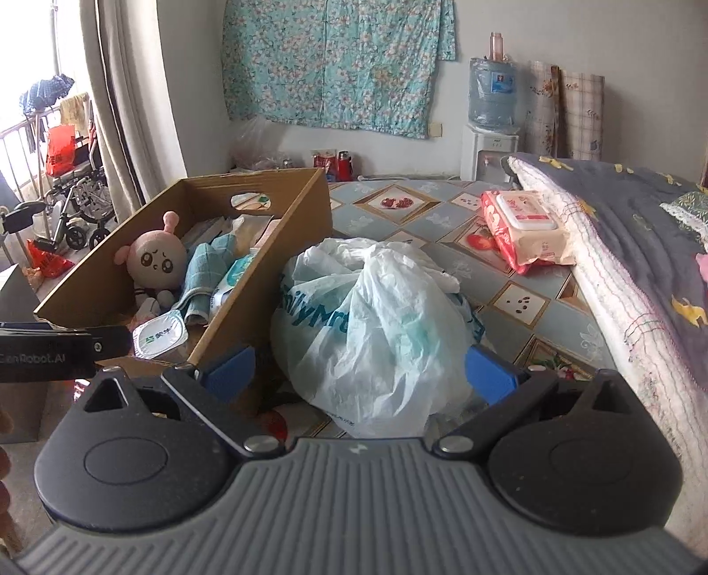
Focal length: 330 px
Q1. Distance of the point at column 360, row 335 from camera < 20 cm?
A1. nope

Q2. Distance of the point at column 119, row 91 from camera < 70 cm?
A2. nope

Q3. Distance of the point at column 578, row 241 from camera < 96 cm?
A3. yep

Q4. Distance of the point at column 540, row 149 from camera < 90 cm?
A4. nope

